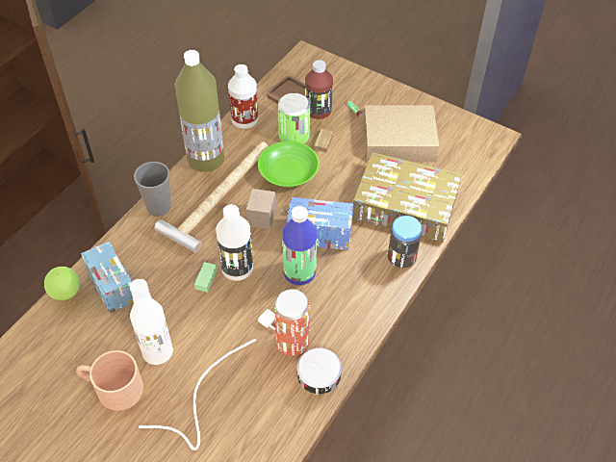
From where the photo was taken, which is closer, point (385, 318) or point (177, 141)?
point (385, 318)

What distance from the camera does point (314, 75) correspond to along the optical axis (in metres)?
1.89

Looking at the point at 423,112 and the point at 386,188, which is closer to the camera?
the point at 386,188

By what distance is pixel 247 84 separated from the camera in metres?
1.86

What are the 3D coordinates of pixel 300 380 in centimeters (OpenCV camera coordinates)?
(-1.4, 28.3, 151.2)

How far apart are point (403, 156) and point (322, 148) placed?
191 mm

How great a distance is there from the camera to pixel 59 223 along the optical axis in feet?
9.30

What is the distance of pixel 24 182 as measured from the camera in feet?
9.63

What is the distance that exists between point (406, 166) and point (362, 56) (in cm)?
171.4

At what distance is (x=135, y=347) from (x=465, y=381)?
123.7 centimetres

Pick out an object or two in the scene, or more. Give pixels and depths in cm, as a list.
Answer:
- bottle (234, 244): 157.9 cm
- bowl (288, 164): 187.5 cm

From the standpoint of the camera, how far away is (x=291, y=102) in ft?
6.07

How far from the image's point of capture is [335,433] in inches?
93.02

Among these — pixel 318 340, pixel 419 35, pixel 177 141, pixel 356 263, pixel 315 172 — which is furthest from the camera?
pixel 419 35

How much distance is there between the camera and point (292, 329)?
4.866 ft

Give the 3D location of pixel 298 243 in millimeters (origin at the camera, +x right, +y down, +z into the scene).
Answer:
(-18, 23, 1559)

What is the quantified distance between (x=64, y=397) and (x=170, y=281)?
1.043 feet

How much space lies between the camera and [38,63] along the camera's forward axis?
2.61 metres
